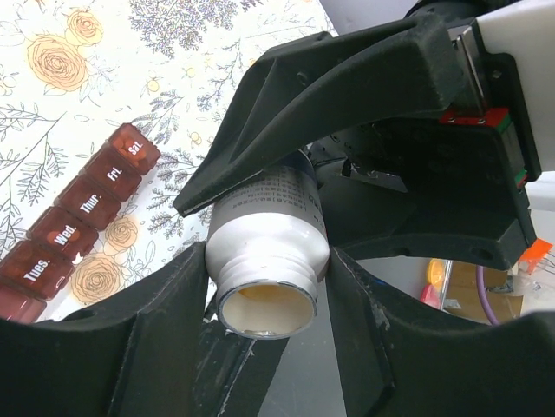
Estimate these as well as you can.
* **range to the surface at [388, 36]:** 9.1 centimetres
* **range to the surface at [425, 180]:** 14.2 centimetres
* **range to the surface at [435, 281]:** 73.7 centimetres
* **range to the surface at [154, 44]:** 31.8 centimetres
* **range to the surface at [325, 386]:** 47.4 centimetres
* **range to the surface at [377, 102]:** 9.8 centimetres
